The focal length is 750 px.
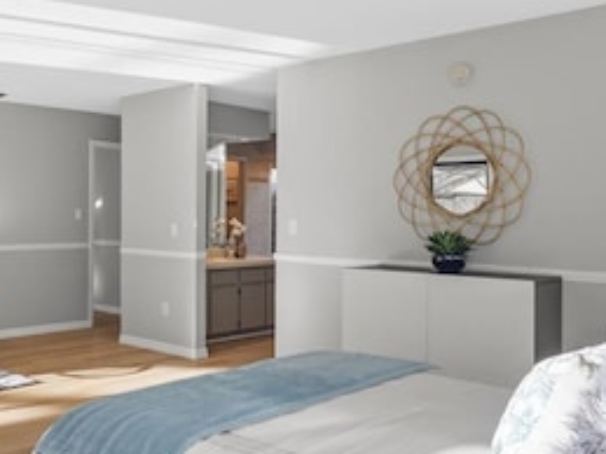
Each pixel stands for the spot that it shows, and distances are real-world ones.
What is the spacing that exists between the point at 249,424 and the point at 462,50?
3685 millimetres

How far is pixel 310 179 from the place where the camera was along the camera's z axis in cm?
586

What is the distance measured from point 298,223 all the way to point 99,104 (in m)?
2.93

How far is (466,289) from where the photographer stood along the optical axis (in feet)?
15.1

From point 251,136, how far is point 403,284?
4.05 metres

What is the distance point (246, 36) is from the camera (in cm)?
492

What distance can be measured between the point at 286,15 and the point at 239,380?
103 inches

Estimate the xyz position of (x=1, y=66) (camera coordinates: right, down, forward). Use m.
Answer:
(-2.36, -1.25, 5.55)

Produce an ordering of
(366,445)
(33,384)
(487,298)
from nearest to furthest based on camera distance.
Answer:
1. (366,445)
2. (487,298)
3. (33,384)

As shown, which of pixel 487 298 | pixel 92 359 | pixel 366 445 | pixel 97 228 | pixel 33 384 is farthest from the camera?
pixel 97 228

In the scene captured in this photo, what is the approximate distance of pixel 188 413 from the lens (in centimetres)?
207

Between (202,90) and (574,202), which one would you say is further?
(202,90)

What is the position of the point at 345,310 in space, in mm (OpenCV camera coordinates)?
(266, 568, 5187)

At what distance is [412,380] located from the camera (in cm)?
266

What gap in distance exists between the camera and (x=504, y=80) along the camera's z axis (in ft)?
16.1

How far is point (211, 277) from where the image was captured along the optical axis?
7074 millimetres

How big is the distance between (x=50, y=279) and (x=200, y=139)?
2.53m

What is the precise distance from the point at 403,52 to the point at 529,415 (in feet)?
12.9

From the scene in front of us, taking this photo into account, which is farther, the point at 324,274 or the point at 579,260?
the point at 324,274

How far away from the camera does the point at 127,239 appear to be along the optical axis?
23.9 ft

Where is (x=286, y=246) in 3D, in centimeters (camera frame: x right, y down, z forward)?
(-15, 16, 603)

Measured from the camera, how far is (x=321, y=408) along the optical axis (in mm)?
2231

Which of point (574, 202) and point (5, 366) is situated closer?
point (574, 202)
